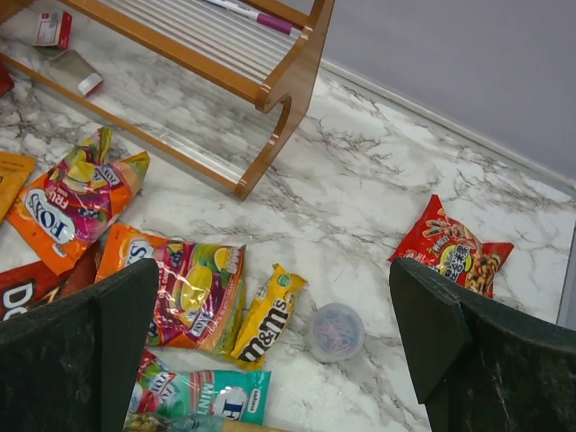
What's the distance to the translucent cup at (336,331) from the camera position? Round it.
17 in.
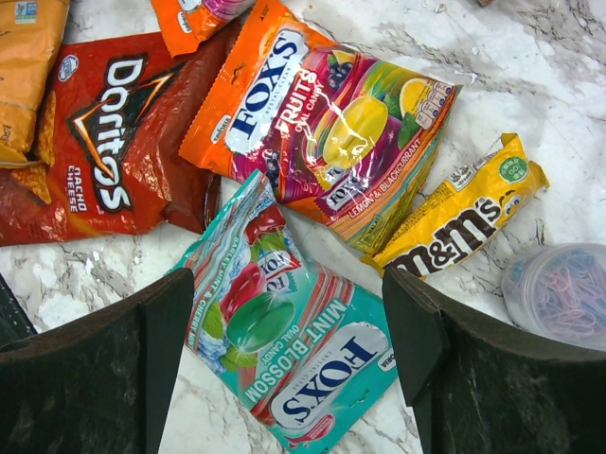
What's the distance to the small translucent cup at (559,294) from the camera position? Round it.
8 in.
